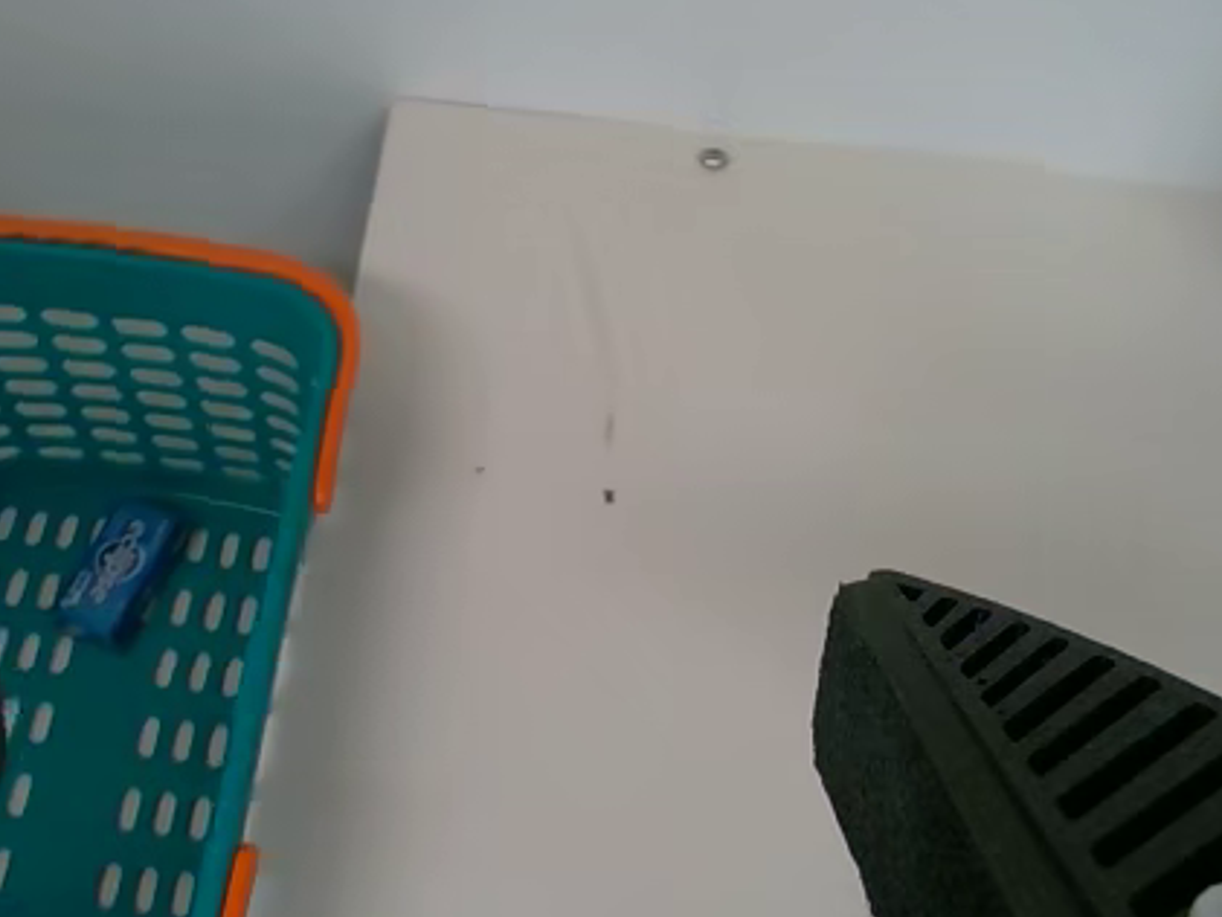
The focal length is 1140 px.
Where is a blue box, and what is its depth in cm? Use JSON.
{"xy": [129, 576], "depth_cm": 59.9}
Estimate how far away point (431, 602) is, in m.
0.474
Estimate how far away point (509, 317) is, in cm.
54.2
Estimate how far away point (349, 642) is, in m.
0.464
